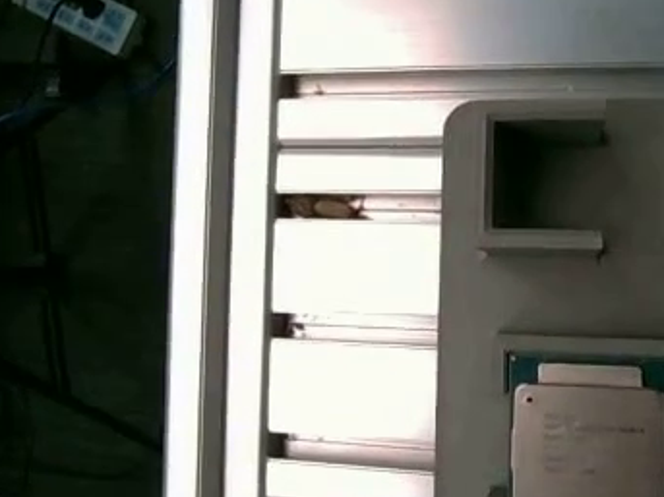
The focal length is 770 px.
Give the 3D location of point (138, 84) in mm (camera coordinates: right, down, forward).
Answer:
(-263, -225, 1091)

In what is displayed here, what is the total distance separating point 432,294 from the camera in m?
0.234

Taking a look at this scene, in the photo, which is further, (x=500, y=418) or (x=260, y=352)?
(x=260, y=352)

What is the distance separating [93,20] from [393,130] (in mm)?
949

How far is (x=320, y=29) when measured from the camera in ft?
0.826

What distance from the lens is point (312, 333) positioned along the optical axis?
248 millimetres

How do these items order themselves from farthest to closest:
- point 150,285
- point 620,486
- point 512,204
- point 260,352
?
point 150,285 → point 260,352 → point 512,204 → point 620,486

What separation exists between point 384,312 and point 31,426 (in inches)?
40.59

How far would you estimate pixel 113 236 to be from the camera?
1.109 m

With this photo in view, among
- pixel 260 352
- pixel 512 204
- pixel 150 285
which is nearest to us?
pixel 512 204

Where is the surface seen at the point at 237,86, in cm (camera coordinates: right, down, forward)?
(-3.0, -5.3, 25.7)

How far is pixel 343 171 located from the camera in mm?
246

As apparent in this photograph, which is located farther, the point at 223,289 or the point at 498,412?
the point at 223,289

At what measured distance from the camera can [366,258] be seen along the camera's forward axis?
242 mm

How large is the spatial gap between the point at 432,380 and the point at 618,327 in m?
0.058

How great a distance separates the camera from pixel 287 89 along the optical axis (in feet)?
0.838

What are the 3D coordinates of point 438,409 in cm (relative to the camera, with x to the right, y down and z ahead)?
(3.1, 4.7, 22.3)

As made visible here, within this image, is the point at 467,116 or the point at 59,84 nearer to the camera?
the point at 467,116

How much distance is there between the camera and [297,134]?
0.251 meters

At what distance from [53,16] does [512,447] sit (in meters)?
1.072

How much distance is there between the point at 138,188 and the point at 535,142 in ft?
3.101

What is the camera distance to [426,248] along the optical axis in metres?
0.236

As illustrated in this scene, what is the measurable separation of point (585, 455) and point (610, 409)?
0.015 metres
